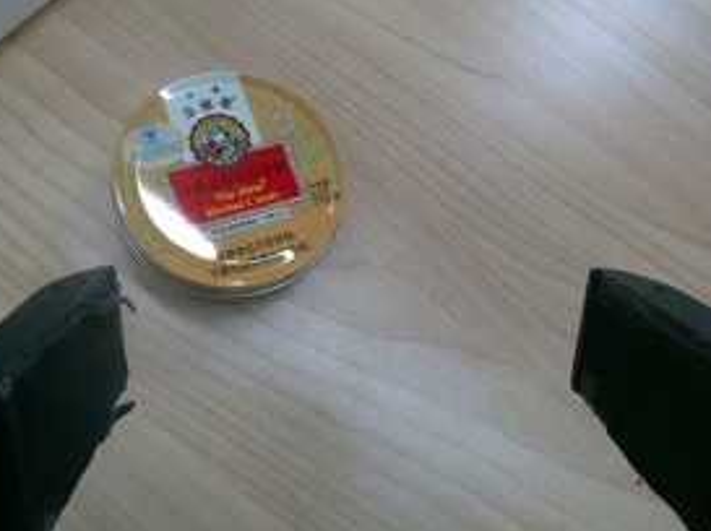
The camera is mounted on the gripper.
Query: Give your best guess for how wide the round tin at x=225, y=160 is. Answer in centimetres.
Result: About 6.6 centimetres
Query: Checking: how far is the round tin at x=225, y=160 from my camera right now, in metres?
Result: About 0.168 metres
